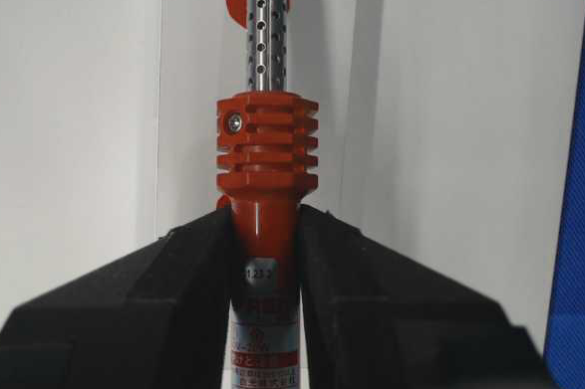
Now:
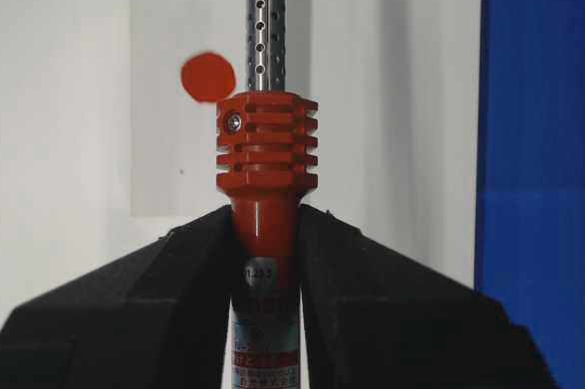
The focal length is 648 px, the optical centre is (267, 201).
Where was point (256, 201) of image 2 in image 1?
moved
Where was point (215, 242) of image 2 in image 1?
on the gripper
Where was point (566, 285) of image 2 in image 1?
out of view
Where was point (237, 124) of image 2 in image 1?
moved
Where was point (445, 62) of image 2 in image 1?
[526, 179]
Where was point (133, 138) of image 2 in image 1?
hidden
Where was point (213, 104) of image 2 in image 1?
hidden
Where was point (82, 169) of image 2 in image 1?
hidden
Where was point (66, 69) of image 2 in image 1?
[81, 186]
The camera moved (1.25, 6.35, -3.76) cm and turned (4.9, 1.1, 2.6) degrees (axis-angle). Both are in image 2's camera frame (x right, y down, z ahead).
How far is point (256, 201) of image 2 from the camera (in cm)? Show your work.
Match in image 1: it moved, so can't triangulate
Depth ≈ 14.7 cm
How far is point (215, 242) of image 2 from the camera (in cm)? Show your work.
Match in image 1: it moves with the camera, so can't triangulate
Depth ≈ 11.6 cm
